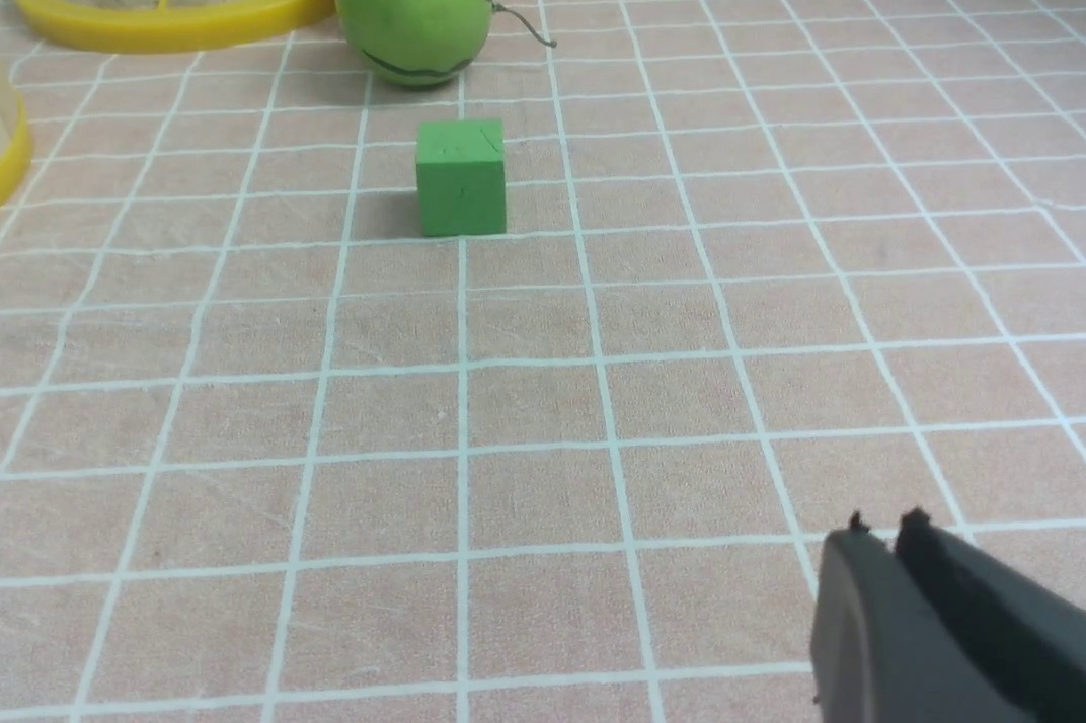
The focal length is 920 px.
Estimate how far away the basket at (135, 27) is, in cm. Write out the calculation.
Physical size ~ 15.9 cm
Opposite edges: (29, 23), (312, 23)
Apparent size = 312 - 29 = 283 px
Depth = focal length * physical size / apparent size = 920 * 15.9 / 283 = 51.7 cm
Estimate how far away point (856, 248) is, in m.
0.37
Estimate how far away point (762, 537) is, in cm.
26.5
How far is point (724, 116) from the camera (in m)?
0.45
